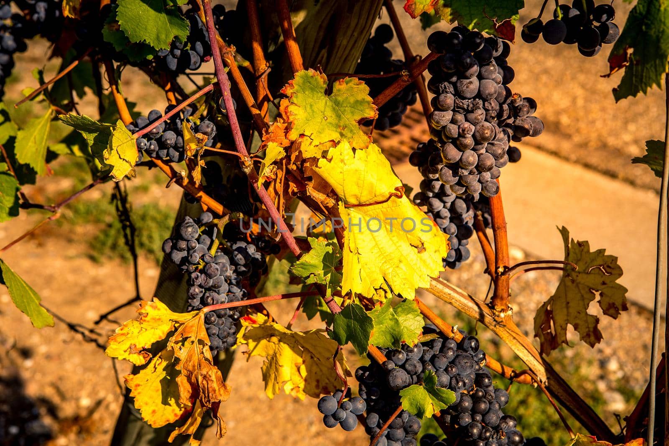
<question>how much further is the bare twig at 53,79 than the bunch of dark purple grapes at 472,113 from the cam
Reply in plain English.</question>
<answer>Subtracting the depth of the bunch of dark purple grapes at 472,113 from that of the bare twig at 53,79 gives 136 millimetres.</answer>
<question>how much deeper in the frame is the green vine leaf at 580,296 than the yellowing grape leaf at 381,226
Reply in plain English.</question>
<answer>Measured from the camera, the green vine leaf at 580,296 sits behind the yellowing grape leaf at 381,226 by 99 millimetres.</answer>
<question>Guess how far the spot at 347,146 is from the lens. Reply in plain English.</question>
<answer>In this image, the depth of the spot at 347,146 is roughly 520 millimetres.</answer>
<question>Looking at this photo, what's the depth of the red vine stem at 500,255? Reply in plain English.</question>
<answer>The picture puts the red vine stem at 500,255 at a depth of 604 millimetres.</answer>
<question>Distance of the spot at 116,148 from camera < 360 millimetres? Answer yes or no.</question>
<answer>No.</answer>
